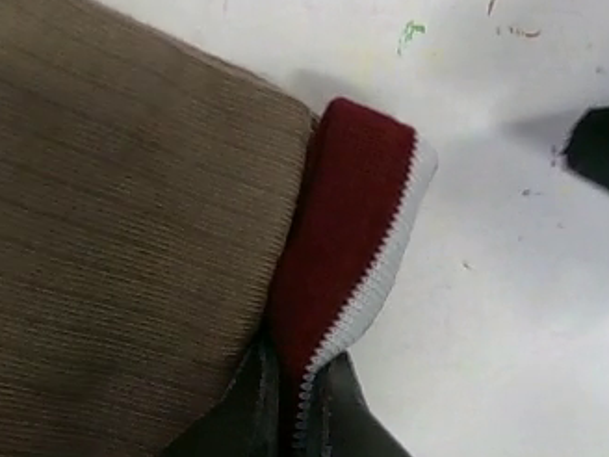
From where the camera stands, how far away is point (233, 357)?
137 mm

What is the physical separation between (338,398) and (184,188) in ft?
0.158

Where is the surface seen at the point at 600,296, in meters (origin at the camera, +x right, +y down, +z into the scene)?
(0.102, 0.023, 0.245)

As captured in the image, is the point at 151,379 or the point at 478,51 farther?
the point at 478,51

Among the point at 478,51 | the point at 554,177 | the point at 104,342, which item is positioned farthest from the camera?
the point at 554,177

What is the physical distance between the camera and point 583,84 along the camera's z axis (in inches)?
8.68

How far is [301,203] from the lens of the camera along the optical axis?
0.145 m

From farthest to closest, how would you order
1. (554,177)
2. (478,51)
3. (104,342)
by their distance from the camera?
1. (554,177)
2. (478,51)
3. (104,342)

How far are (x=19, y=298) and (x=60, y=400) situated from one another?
19 millimetres

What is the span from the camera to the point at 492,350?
21.1 centimetres

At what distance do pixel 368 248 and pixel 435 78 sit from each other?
0.200ft

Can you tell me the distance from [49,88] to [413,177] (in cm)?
6.9

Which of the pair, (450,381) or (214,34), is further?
(450,381)

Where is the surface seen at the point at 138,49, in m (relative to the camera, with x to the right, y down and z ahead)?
(-0.029, -0.031, 0.129)

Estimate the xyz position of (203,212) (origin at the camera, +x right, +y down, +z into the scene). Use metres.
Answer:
(-0.018, -0.003, 0.134)

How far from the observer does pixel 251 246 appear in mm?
139

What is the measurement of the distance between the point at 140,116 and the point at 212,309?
0.121 feet

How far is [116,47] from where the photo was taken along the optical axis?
12.6 cm

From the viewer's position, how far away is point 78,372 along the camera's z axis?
12.4 cm

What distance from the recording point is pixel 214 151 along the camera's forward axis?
13.6 cm

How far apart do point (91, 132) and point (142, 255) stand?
0.022 meters

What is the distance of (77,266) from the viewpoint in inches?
4.84

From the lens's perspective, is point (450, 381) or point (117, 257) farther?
point (450, 381)
